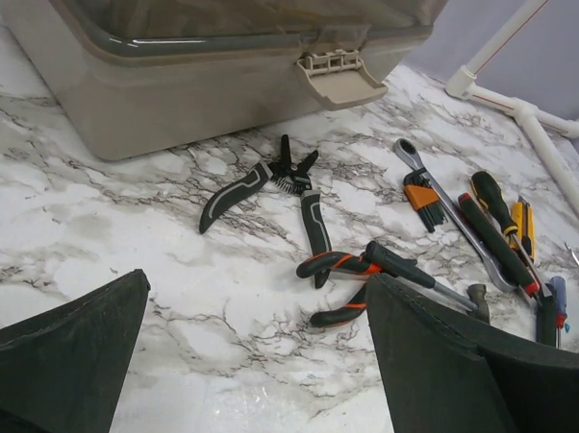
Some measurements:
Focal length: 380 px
**Question:** Q: lateral offset of the bright bare-metal wrench located at (404, 149) from the end effector's fingertips. [centimeters] Answer in JSON. Use signs: + is left.
**Answer:** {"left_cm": -17.8}

**Question:** Is the gripper to the left of the black handle located at (238, 191) in the image? Answer in JSON.
**Answer:** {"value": false}

**Question:** How much reach is still needed along the approach axis to get level with the bright bare-metal wrench located at (404, 149), in centimeters? Answer in JSON.
**Answer:** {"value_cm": 32.0}

